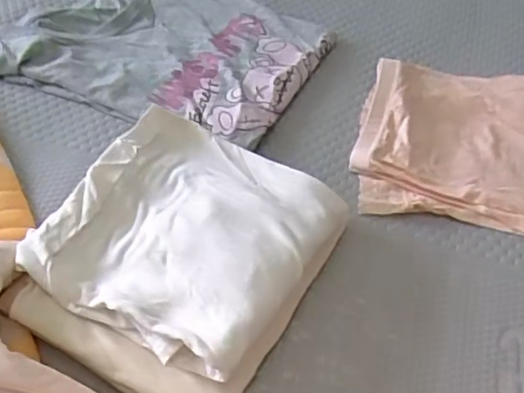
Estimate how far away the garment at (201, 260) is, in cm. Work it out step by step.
Edge pixels: (249, 151), (111, 329)
Real size ≈ 18.0 cm
Size in pixels = √((249 − 111)² + (329 − 151)²) = 225 px
Focal length ≈ 610 px
Depth = focal length × real size / size in pixels = 610 × 18.0 / 225 = 48.8 cm
